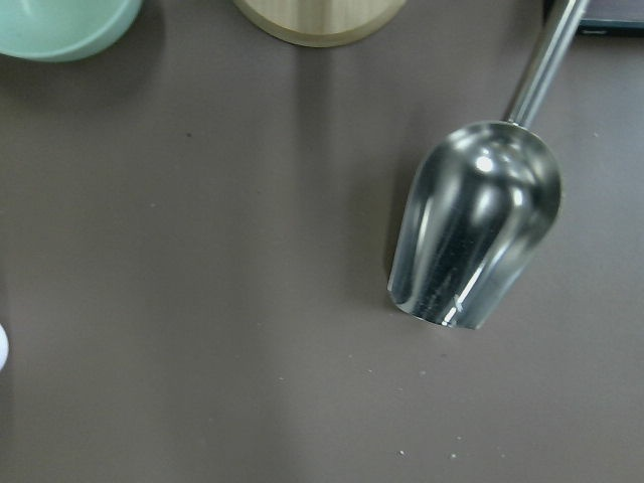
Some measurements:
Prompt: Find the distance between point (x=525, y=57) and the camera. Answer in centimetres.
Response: 34.3 centimetres.

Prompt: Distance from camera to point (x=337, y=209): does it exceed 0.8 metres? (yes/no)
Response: No.

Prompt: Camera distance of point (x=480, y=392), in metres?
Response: 0.353 metres.

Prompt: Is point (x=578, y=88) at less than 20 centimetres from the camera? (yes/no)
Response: No.

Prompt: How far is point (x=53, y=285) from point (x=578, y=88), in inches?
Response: 16.3 inches.

